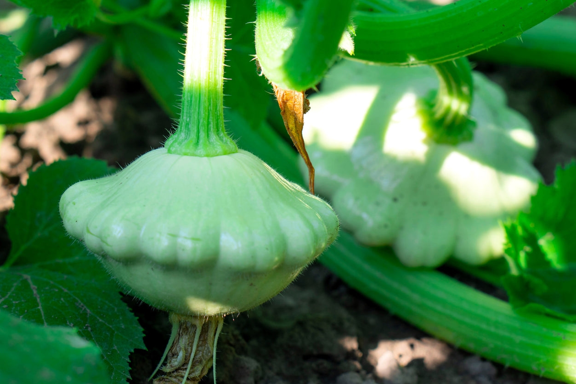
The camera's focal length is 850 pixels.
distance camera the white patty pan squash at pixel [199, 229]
That's 11.3 inches.
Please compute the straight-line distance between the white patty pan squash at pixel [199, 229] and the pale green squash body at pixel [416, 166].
It's about 6.4 inches.
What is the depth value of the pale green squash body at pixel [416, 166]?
Somewhere near 16.3 inches.
